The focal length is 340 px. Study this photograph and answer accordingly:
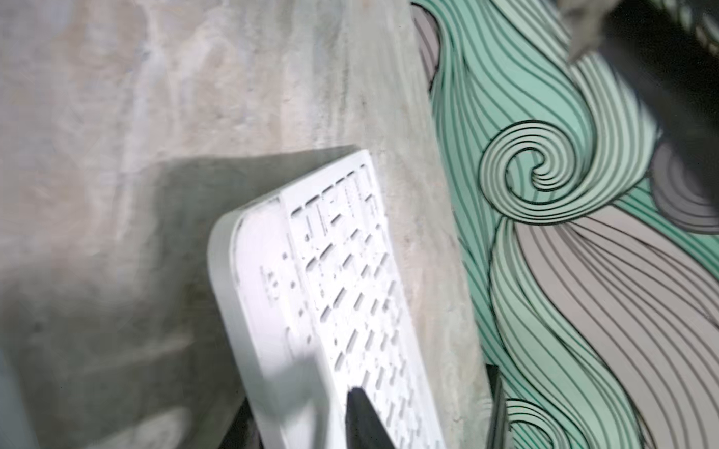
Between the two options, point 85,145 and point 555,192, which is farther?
point 555,192

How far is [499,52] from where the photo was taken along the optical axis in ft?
1.366

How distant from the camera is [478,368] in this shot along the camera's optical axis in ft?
1.298

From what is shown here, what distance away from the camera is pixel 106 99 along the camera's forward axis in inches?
3.14

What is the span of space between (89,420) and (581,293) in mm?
486

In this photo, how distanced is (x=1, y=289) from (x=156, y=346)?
0.036 meters

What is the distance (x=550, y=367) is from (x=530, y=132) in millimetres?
271

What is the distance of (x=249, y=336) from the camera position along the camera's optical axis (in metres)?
0.075

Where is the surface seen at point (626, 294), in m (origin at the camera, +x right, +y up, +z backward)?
(0.284, -0.069, -0.429)

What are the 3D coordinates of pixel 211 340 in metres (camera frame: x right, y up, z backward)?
(-0.045, -0.033, -0.099)

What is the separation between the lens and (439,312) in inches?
11.77

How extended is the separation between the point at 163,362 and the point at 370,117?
0.194 m

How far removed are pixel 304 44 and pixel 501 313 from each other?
0.417 meters

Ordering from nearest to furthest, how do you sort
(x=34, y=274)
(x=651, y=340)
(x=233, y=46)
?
(x=34, y=274) < (x=233, y=46) < (x=651, y=340)

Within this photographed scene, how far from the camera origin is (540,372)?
1.573 ft

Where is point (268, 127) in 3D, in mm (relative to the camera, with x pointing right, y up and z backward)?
(-39, 39, -139)

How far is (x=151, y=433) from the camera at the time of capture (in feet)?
0.263

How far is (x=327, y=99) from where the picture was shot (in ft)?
0.614

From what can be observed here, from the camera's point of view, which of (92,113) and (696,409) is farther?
(696,409)

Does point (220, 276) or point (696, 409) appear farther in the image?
point (696, 409)

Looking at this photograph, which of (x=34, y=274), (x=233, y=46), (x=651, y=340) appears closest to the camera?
(x=34, y=274)

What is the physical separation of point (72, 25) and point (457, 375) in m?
0.337

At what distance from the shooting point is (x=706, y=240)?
395mm
